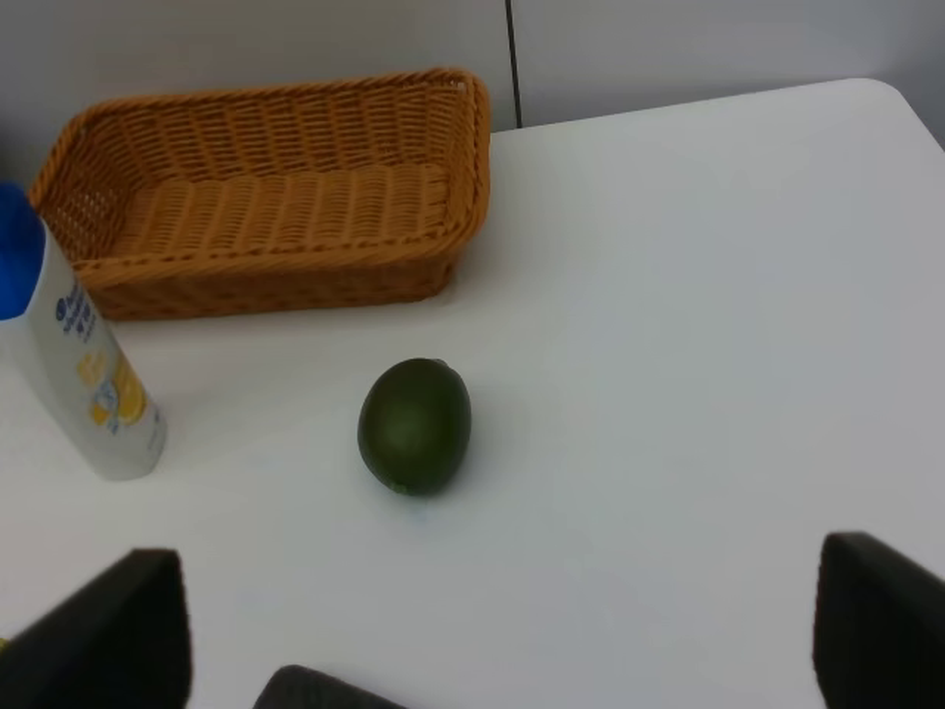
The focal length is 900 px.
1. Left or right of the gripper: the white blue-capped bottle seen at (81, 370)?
Left
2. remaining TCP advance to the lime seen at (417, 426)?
285 millimeters
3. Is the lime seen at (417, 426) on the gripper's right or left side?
Left
